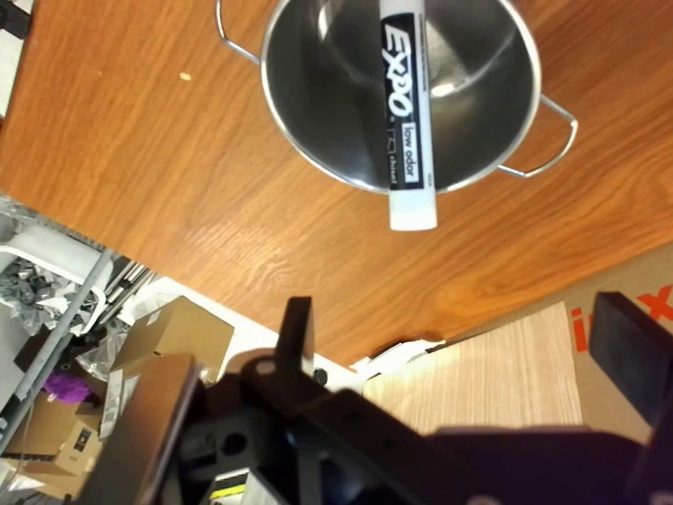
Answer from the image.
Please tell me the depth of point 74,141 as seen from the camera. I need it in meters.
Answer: About 0.333 meters from the camera.
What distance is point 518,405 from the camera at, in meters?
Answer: 0.326 meters.
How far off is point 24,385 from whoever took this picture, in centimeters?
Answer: Point 24,385 sits about 127.2 centimeters away.
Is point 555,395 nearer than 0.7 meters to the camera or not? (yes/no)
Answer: Yes.
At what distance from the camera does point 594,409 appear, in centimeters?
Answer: Depth: 28.4 centimeters.
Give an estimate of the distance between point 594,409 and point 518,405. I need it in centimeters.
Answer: They're about 5.1 centimeters apart.
